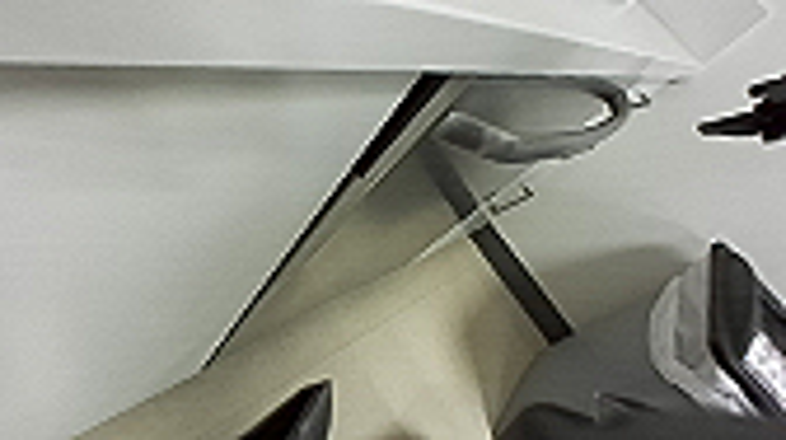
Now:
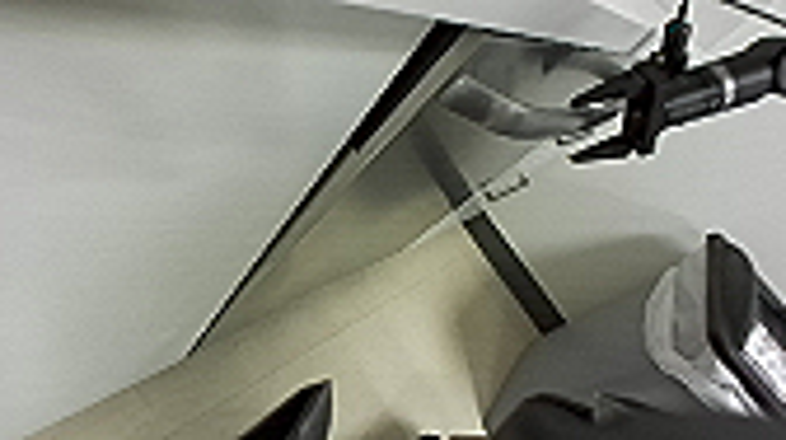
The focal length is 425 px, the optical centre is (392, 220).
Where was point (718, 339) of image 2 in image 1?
[719, 348]
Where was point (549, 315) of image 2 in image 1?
[558, 326]
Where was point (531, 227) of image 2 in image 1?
[536, 238]
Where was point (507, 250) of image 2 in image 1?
[512, 259]
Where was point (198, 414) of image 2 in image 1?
[214, 425]
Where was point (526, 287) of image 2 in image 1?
[534, 298]
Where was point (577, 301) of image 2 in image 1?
[585, 312]
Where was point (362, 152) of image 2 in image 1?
[367, 176]
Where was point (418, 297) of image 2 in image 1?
[426, 309]
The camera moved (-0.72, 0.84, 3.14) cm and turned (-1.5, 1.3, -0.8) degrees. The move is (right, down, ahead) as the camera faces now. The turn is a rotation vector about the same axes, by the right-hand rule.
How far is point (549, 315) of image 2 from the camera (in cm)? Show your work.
Same point in image 1: (558, 326)
Lens distortion: small
With the camera's turn undone = (558, 326) rotated by (1.5, -1.3, 0.8) degrees = (545, 316)
Parallax in x = 545 − 549 = -4 px, too small to triangulate
Depth by eye ≈ 151.0 cm
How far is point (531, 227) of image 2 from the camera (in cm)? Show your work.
Same point in image 1: (536, 238)
Lens distortion: small
With the camera's turn undone = (536, 238) rotated by (1.5, -1.3, 0.8) degrees = (525, 229)
Parallax in x = 525 − 531 = -6 px, too small to triangulate
Depth by eye ≈ 147.3 cm
